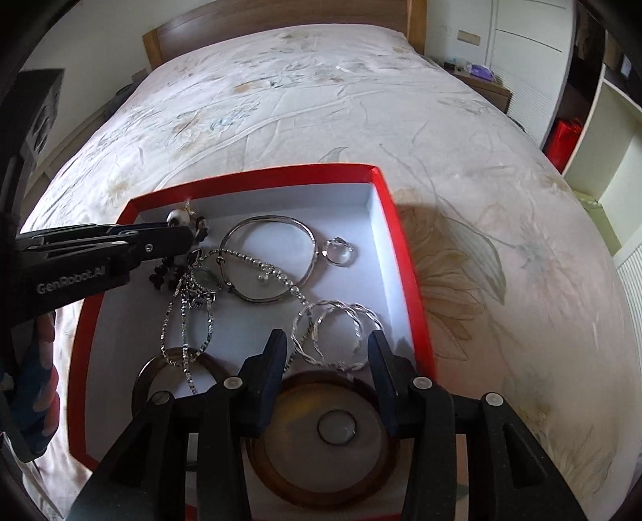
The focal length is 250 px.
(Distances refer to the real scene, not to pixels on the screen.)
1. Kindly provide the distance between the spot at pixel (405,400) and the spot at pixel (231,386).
2.2 inches
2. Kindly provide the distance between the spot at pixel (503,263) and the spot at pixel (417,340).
3.8 inches
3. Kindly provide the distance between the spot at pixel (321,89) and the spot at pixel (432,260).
14.3 inches
